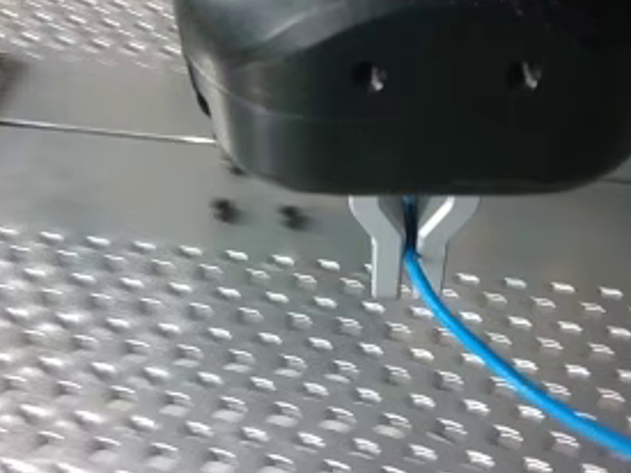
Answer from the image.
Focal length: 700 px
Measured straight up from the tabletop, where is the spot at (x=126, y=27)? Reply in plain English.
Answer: Its height is 0 millimeters.
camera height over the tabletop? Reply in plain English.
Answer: The camera is at 237 millimeters.
